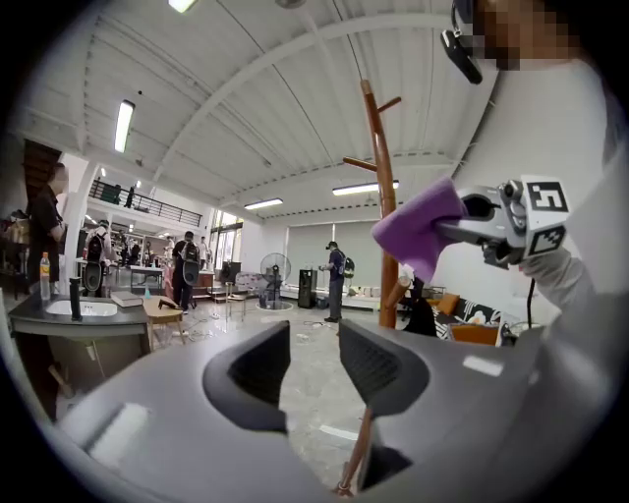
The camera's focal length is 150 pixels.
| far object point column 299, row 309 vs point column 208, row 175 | point column 299, row 309 |
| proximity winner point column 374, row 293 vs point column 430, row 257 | point column 430, row 257 |
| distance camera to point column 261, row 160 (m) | 2.21 |
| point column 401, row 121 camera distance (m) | 1.32 |
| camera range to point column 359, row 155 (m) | 2.02 |
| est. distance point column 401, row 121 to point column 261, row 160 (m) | 2.15 |
